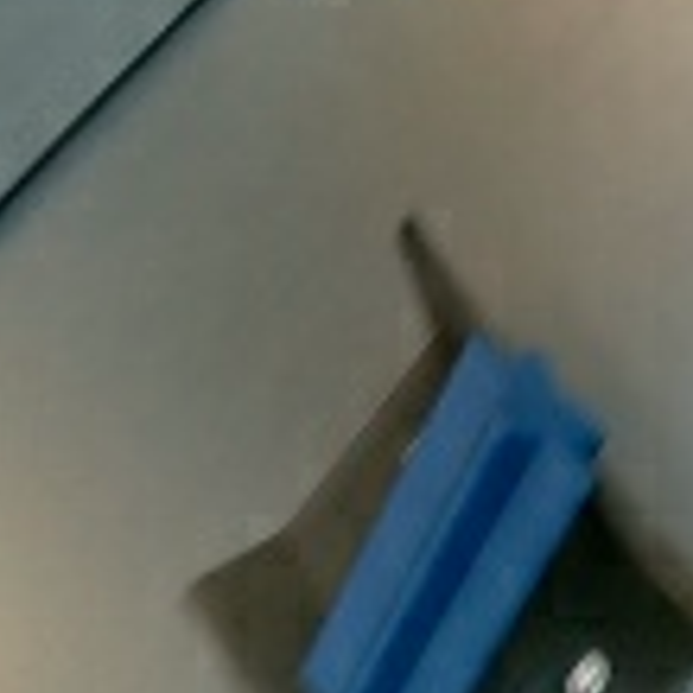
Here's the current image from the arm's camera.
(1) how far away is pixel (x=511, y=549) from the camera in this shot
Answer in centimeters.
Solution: 25.2 centimeters
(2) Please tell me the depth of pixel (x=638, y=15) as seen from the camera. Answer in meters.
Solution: 0.365 meters
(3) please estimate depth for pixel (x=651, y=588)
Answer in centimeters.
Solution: 30.4 centimeters
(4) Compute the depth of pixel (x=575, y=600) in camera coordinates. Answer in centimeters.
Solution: 30.9 centimeters
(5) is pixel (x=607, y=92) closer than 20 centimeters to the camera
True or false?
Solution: False
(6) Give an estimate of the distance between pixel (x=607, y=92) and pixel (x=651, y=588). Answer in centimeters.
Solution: 14.0 centimeters
